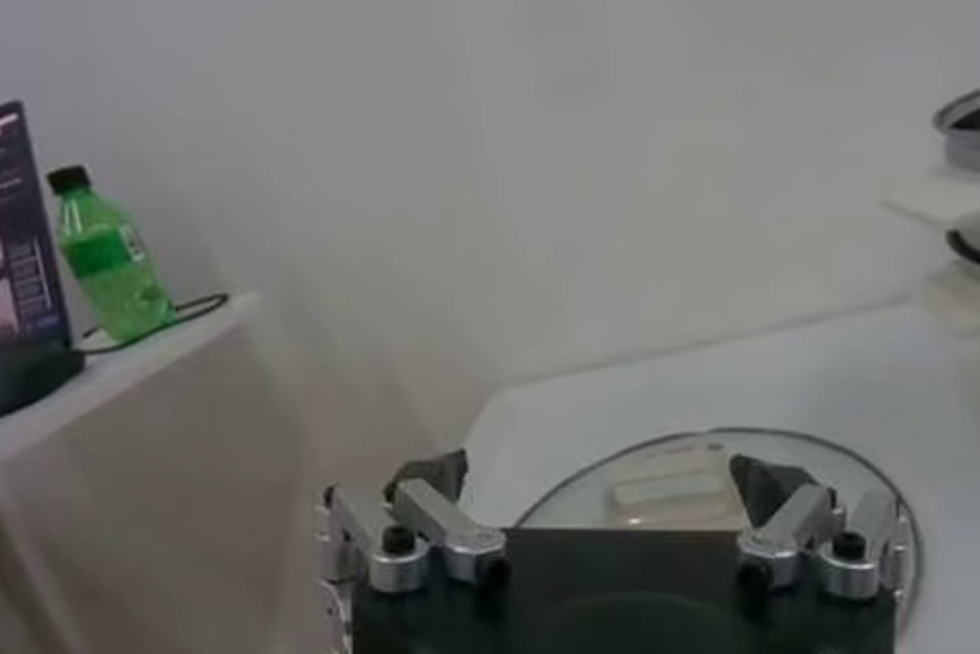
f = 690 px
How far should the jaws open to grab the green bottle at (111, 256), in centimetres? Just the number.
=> 6.5
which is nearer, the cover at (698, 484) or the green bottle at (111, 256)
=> cover
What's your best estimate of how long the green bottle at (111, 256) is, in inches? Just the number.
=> 6.6
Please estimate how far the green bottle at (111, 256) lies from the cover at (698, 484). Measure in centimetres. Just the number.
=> 56.7
